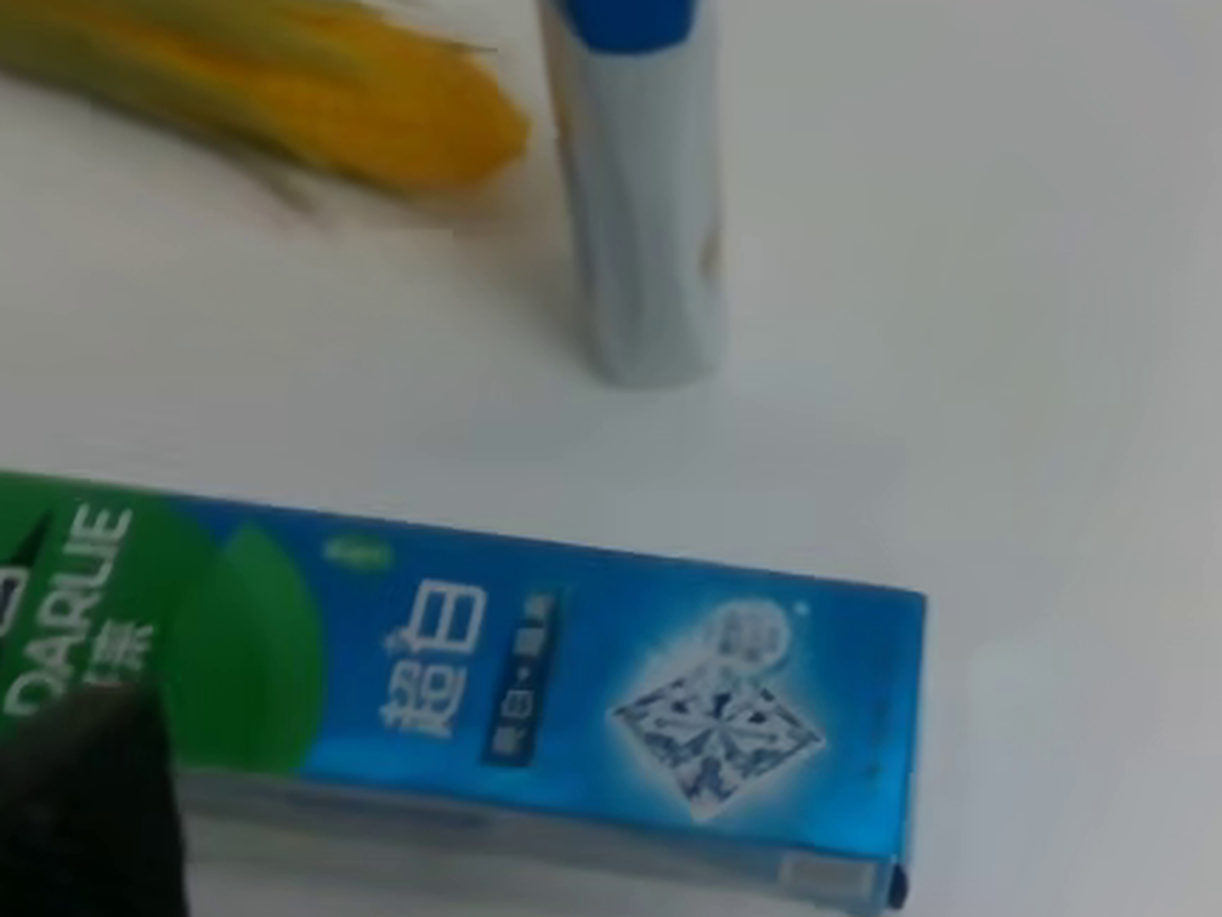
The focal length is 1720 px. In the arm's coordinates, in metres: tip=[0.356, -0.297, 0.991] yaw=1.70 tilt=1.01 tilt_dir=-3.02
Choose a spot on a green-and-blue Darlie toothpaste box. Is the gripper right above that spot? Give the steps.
Green-and-blue Darlie toothpaste box: pixel (521, 697)
Spot straight below the gripper: below the picture
Offset right in the picture ≈ -0.049 m
Offset up in the picture ≈ 0.101 m
Picture right, in the arm's axes = (cos(yaw), sin(yaw)) = (cos(1.70), sin(1.70)) = (-0.129, 0.992)
Picture up, in the arm's axes = (-sin(yaw), cos(yaw)) = (-0.992, -0.129)
Move = offset right · picture right + offset up · picture up = -0.049 · (-0.129, 0.992) + 0.101 · (-0.992, -0.129) = (-0.094, -0.062) m
New position = tip + move = (0.356, -0.297) + (-0.094, -0.062) = (0.262, -0.359) m
Length of the move = √((-0.094)² + (-0.062)²) = 0.113 m
Lined up (within 0.02 m)? 0.113 ≥ 0.02, so no
